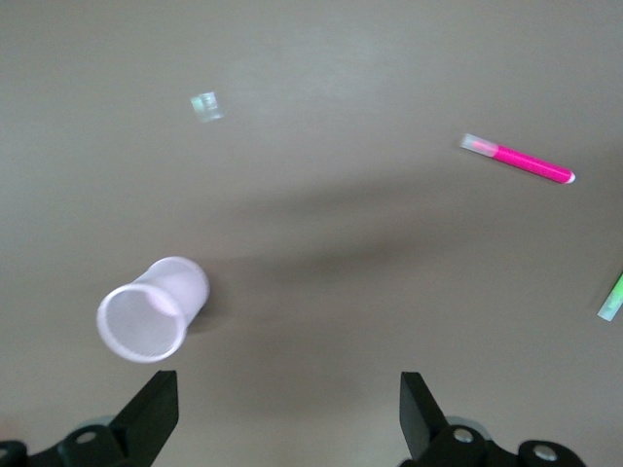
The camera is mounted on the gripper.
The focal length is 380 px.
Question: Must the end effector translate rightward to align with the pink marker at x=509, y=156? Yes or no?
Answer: Yes.

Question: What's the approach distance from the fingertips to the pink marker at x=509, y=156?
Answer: ~25.8 centimeters.

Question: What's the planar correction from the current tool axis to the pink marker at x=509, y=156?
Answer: 22.3 centimeters right; 12.9 centimeters up.

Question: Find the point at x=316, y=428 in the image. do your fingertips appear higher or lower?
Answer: Higher.

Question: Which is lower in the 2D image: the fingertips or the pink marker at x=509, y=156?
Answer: The fingertips.

